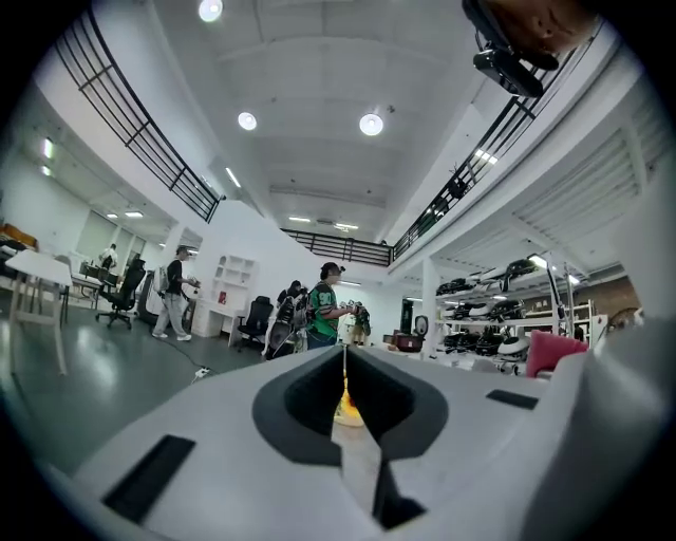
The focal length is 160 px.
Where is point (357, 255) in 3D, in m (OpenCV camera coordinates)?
(0.548, -0.455, 5.468)

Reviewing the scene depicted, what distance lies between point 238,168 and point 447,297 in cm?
669.9

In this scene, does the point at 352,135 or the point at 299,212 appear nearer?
the point at 352,135

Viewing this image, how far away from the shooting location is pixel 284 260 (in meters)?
3.650

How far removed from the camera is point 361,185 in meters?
5.289

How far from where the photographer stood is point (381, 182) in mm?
4988

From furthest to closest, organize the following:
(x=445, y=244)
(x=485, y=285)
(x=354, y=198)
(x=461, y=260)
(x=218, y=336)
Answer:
(x=354, y=198)
(x=461, y=260)
(x=218, y=336)
(x=445, y=244)
(x=485, y=285)

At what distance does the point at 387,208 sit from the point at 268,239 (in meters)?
4.563

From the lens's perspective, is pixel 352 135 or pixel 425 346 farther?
pixel 352 135

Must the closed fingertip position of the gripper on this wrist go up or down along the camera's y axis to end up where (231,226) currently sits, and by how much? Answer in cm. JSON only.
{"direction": "up", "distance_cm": 113.2}

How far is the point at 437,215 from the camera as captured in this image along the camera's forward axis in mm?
2991

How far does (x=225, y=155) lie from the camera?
3639mm

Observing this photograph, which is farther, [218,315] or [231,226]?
[231,226]

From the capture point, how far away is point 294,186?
5.738m

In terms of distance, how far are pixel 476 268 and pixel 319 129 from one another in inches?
220.37

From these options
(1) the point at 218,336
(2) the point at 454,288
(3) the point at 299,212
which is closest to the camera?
(2) the point at 454,288

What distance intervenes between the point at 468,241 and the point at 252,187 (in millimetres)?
6762

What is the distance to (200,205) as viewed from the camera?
3.275 metres

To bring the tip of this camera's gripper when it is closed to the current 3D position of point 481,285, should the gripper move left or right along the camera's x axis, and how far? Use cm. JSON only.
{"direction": "right", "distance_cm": 173.1}

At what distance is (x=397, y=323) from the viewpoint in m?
5.340

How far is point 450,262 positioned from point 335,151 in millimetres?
4469

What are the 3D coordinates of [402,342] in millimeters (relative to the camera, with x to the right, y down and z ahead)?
(753, 920, 1783)

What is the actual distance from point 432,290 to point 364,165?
419.5 centimetres

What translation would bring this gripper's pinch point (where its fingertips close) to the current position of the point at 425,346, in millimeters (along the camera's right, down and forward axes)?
(1321, 1189, 2112)

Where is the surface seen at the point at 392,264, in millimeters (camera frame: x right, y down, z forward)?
(1601, -114, 4894)

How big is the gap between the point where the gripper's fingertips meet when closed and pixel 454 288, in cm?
267.5

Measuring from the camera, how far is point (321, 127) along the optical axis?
346.1 centimetres
